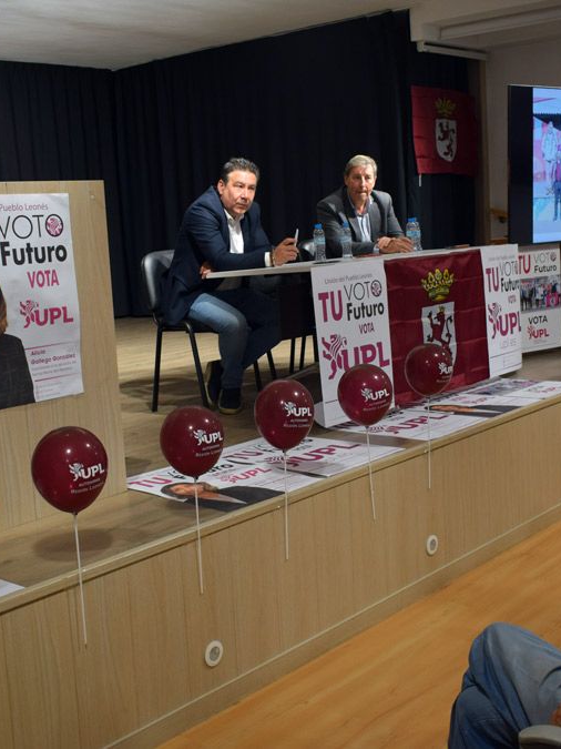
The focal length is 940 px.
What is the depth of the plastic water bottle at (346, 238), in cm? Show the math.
Opposite edges: (343, 214), (348, 257)
Real size: about 19.1 cm
Size in the image = sqrt((348 - 343)^2 + (257 - 214)^2) = 43 px
Depth = focal length * real size / size in the image = 940 * 19.1 / 43 = 417.5 cm
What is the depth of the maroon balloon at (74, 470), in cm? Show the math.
Opposite edges: (72, 425), (73, 515)
Real size: about 20.3 cm
Size in the image = sqrt((73 - 72)^2 + (515 - 425)^2) = 90 px
Depth = focal length * real size / size in the image = 940 * 20.3 / 90 = 212.0 cm
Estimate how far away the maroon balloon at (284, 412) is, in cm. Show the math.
Opposite edges: (286, 379), (286, 454)
Real size: about 20.9 cm
Size in the image = 454 - 379 = 75 px
Depth = focal length * real size / size in the image = 940 * 20.9 / 75 = 261.9 cm
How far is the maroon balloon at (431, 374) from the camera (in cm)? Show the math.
Opposite edges: (428, 342), (428, 398)
Real size: about 19.0 cm
Size in the image = 398 - 342 = 56 px
Depth = focal length * real size / size in the image = 940 * 19.0 / 56 = 318.9 cm
